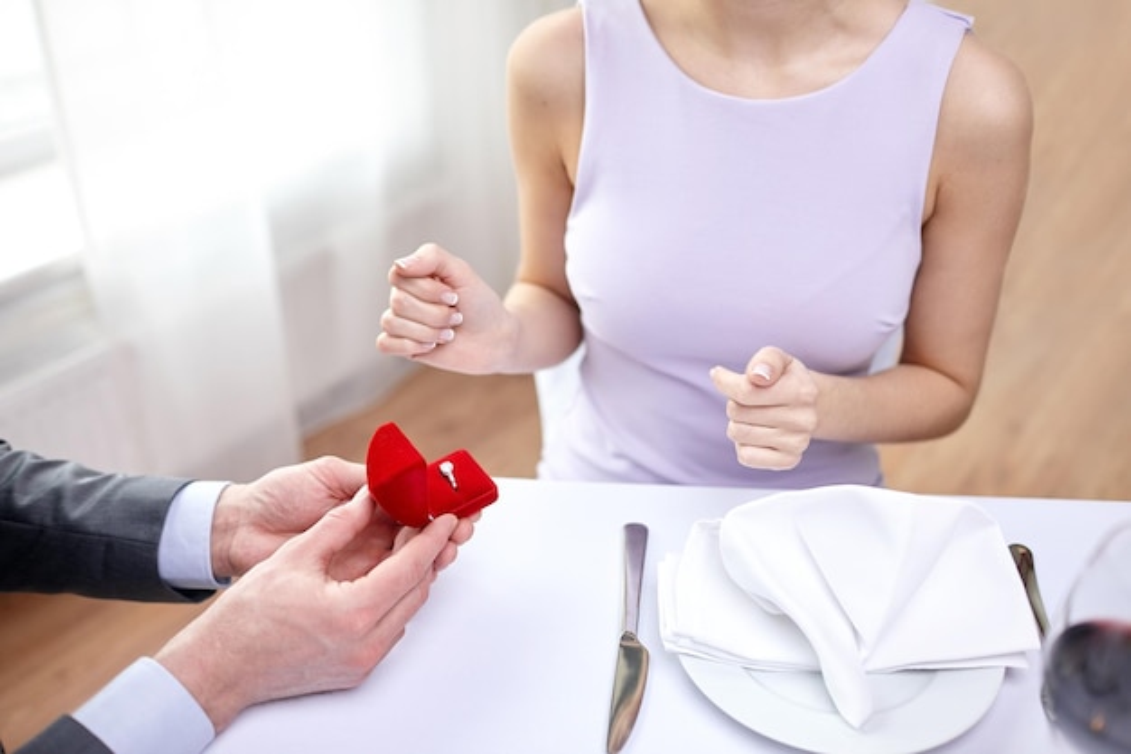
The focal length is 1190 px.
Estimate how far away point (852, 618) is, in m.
0.847
